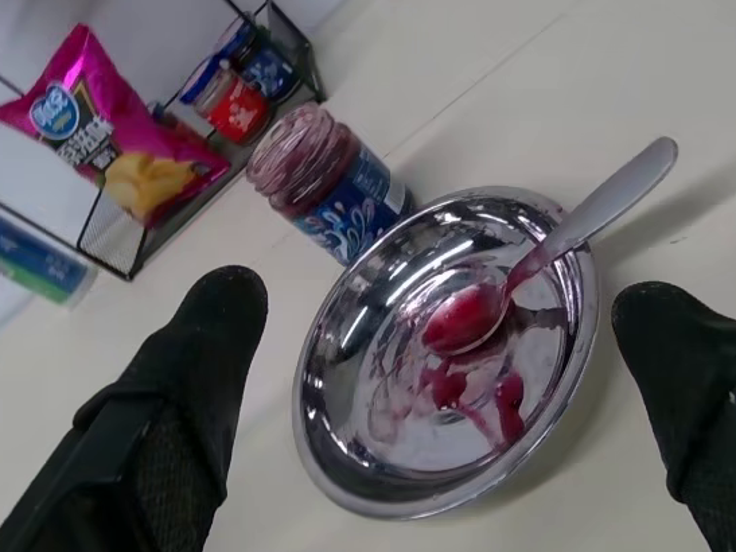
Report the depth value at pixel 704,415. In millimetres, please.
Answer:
71 mm.
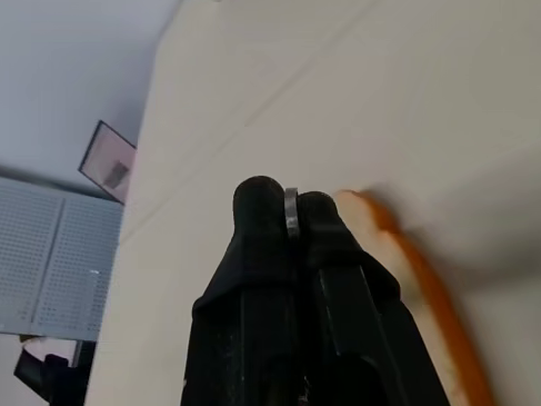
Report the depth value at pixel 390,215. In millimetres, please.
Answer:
175 mm.
